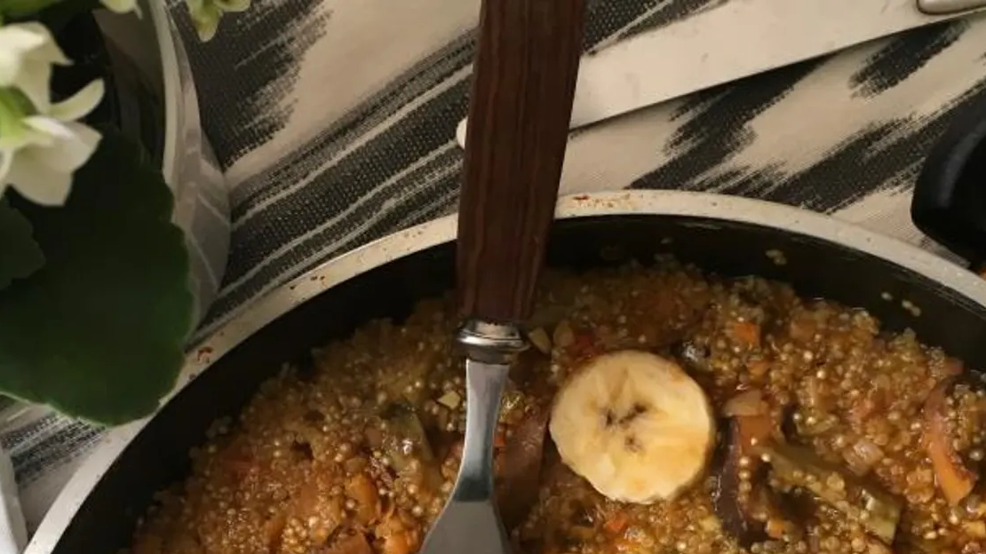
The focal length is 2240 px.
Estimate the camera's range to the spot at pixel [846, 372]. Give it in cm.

about 44.9 cm

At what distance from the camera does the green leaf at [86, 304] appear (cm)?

about 35.5 cm

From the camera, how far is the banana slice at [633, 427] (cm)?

about 44.2 cm

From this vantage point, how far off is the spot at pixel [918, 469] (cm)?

about 44.6 cm

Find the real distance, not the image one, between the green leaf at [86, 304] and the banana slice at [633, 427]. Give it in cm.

about 12.9 cm

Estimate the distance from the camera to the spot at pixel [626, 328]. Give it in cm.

about 44.9 cm

